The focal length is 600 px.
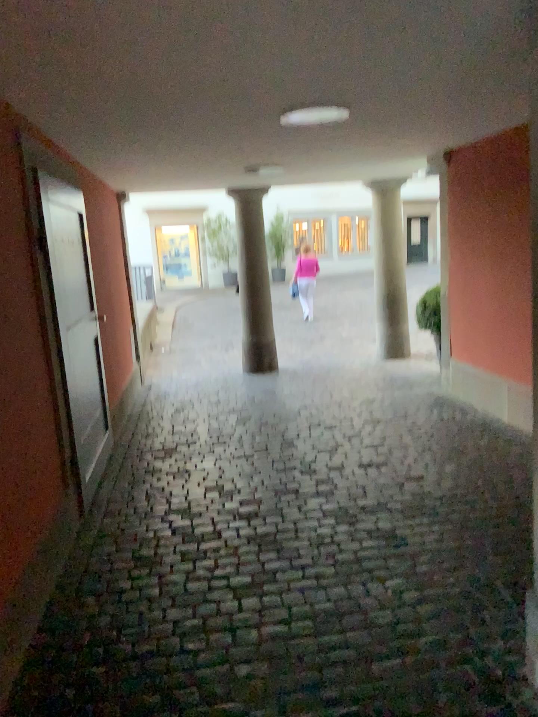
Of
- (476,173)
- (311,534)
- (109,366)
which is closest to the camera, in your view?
(311,534)

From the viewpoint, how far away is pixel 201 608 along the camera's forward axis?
7.49 feet

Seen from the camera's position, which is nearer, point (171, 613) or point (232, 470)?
point (171, 613)

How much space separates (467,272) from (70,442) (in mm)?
3289

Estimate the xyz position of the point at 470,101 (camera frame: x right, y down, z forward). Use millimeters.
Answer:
(1167, -1437, 3422)

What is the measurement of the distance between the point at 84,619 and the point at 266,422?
2509 millimetres

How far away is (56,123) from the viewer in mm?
3195

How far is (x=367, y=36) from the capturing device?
2.16m

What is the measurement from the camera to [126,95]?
278 centimetres

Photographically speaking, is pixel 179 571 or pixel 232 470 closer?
pixel 179 571

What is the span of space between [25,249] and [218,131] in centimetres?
187

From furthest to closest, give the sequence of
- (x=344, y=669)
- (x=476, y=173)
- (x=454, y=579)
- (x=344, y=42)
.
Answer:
(x=476, y=173), (x=454, y=579), (x=344, y=42), (x=344, y=669)

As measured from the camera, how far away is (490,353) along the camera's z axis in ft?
15.8

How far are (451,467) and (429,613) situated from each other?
143 centimetres

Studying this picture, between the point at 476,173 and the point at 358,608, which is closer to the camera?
the point at 358,608

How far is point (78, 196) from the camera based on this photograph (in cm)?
372

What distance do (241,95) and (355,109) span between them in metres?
0.87

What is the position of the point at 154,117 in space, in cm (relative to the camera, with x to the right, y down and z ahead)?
(-65, -132, 338)

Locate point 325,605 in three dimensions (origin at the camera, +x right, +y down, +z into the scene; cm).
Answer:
(22, 96, 225)

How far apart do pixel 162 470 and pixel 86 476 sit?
0.46 metres

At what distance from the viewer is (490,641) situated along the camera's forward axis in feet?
6.52

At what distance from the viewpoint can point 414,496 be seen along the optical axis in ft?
10.3

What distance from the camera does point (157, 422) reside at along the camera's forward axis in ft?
16.1
